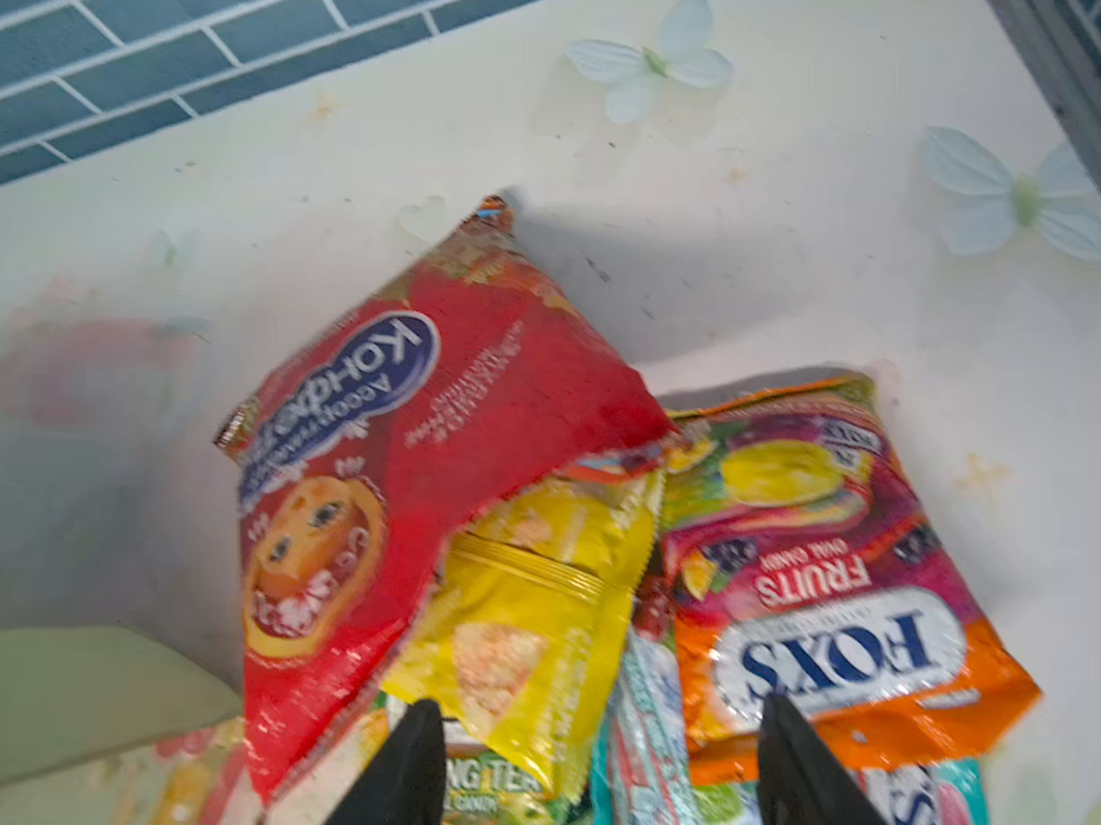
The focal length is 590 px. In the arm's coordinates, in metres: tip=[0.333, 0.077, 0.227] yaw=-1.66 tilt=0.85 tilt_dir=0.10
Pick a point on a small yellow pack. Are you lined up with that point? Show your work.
Small yellow pack: pixel (529, 623)
Where the gripper would land if lowered vertically: (667, 666)
Error right in the image ≈ -0.058 m
Error up in the image ≈ 0.016 m
Image right, in the arm's axes = (cos(yaw), sin(yaw)) = (cos(-1.66), sin(-1.66)) = (-0.089, -0.996)
Image up, in the arm's axes = (-sin(yaw), cos(yaw)) = (0.996, -0.089)
Move = error right × image right + error up × image up = -0.058 × (-0.089, -0.996) + 0.016 × (0.996, -0.089) = (0.021, 0.056) m
Goal = tip + move = (0.333, 0.077) + (0.021, 0.056) = (0.354, 0.133) m
Length of the move = √(0.021² + 0.056²) = 0.060 m
Lined up (within 0.02 m)? 0.060 ≥ 0.02, so no
